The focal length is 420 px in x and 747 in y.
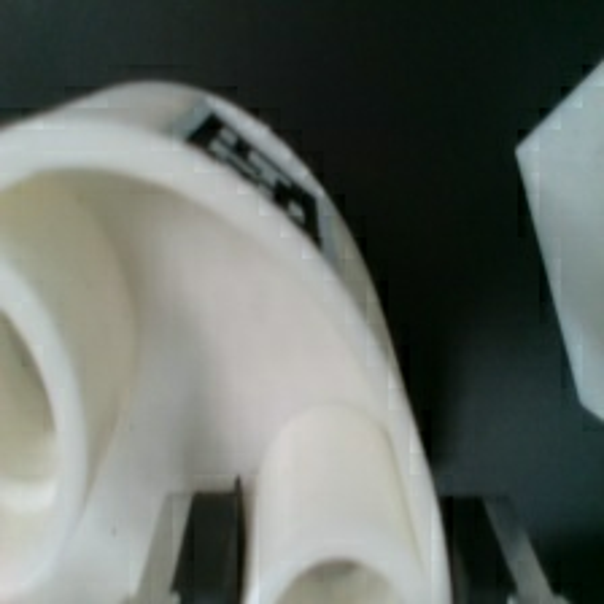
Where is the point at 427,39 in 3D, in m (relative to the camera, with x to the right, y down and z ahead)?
(0.022, -0.026, 0.078)

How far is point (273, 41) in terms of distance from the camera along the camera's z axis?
3.07 inches

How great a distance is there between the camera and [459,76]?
79 mm

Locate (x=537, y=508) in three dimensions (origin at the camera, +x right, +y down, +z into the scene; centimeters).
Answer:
(5.2, 2.7, 9.6)

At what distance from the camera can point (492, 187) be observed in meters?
0.08

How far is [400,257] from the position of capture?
0.09 meters

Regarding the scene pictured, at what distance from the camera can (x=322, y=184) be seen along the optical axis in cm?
8.2

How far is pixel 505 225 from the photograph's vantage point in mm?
84

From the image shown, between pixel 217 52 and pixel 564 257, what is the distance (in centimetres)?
6.9

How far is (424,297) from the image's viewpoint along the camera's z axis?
87 millimetres

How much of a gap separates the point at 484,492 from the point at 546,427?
0.60 inches

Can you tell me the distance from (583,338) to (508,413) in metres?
0.02

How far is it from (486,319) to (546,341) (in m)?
0.01

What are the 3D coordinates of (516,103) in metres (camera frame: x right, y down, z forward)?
(0.039, -0.020, 0.080)

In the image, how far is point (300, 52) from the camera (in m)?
0.08

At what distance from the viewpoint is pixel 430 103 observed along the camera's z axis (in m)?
0.08
